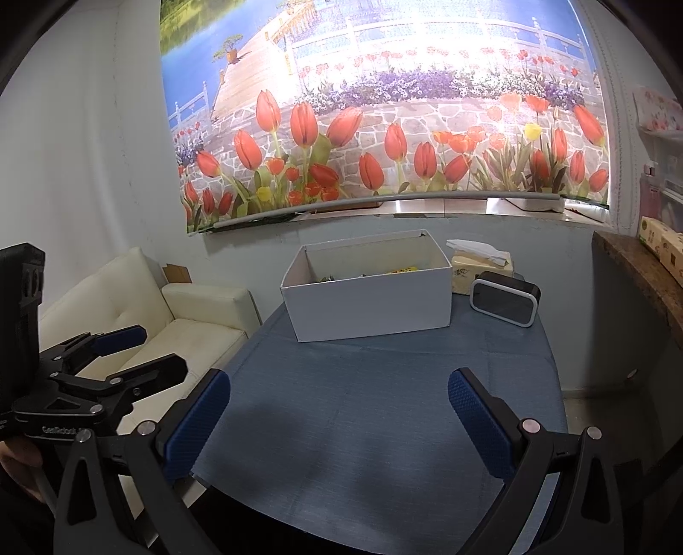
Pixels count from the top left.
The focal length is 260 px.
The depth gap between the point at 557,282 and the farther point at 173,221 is 19 inches.
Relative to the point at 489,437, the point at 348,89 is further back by 17 inches.
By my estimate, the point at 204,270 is 44 inches from the camera.
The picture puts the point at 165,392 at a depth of 29 inches.
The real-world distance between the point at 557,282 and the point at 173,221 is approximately 60 inches.
